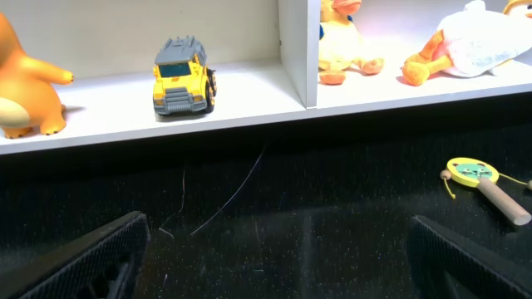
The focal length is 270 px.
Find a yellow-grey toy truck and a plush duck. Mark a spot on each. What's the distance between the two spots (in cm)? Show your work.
Yellow-grey toy truck: at (185, 80), depth ≈ 28.0 cm
Plush duck: at (483, 37), depth ≈ 29.9 cm
Gap across the image ≈ 33.1 cm
Depth gap = 29.9 - 28.0 = 1.9 cm
Total distance = sqrt(gap across the image^2 + depth gap^2) = sqrt(33.1^2 + 1.9^2) = 33.2 cm
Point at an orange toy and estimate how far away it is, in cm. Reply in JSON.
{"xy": [32, 108], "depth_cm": 27.8}
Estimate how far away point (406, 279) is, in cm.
22.9
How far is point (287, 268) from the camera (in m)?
0.25
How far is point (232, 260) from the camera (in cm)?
25.6
